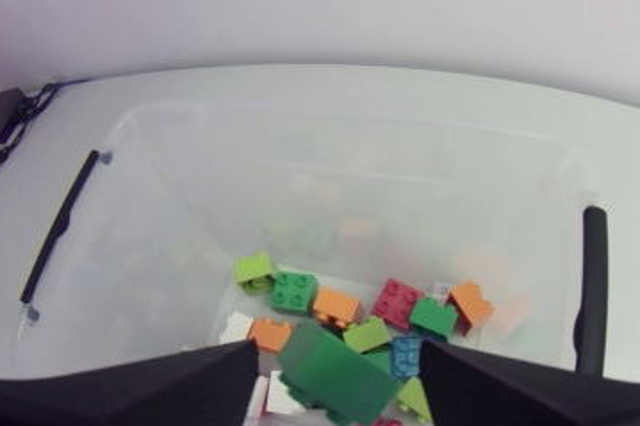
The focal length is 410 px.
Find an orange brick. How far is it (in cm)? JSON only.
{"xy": [337, 309], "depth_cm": 30.0}
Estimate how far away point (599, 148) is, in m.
0.358
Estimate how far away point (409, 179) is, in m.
0.216
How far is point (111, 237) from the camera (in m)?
0.233
